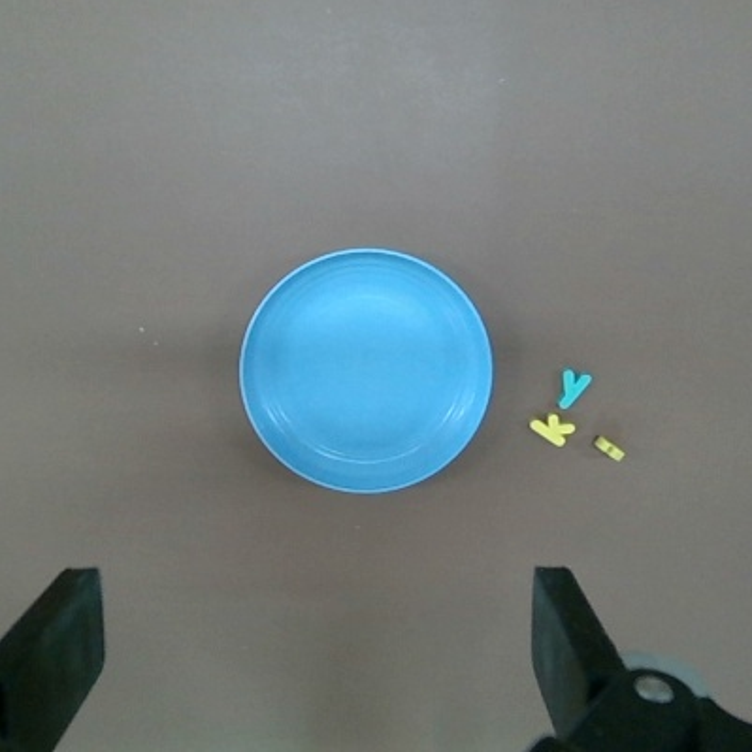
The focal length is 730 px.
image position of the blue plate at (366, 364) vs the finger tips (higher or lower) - higher
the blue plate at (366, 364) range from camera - 23.3in
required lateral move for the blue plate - right
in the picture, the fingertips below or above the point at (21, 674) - above
